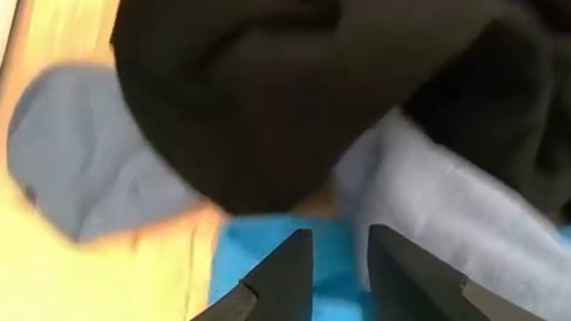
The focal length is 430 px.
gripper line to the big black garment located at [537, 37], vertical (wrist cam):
Up: 2.0 inches
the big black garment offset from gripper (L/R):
Right: 1.9 inches
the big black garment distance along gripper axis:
0.7 inches
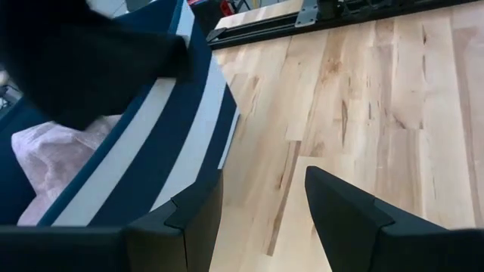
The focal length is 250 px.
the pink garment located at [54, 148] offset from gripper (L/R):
Left: 9.0 inches
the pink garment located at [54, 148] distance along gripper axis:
6.3 inches
